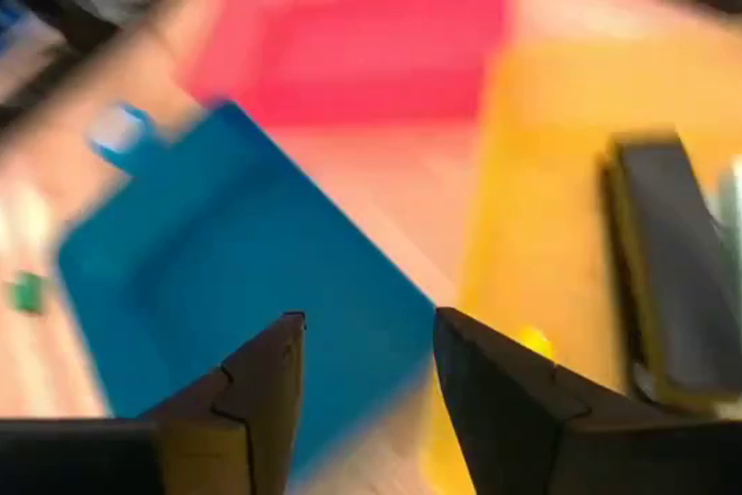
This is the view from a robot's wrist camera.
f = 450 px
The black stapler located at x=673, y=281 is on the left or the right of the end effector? right
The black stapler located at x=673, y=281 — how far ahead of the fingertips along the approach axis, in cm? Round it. 8 centimetres
